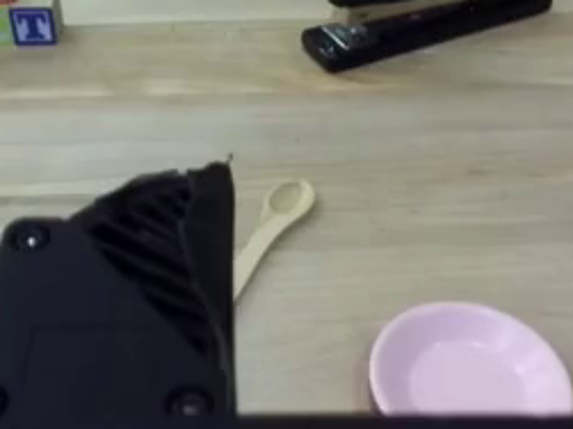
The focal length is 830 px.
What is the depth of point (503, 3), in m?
0.575
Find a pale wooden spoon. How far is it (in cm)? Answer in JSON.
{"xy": [272, 233], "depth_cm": 41.4}
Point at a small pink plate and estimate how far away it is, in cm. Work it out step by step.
Location: (471, 368)
Edge pixels: (368, 358), (558, 358)
Apparent size = 558 - 368 = 190 px
Actual size ≈ 7.7 cm
Distance from the camera = focal length * actual size / apparent size = 830 * 7.7 / 190 = 33.6 cm
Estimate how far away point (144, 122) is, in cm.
49.7
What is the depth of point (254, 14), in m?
0.596
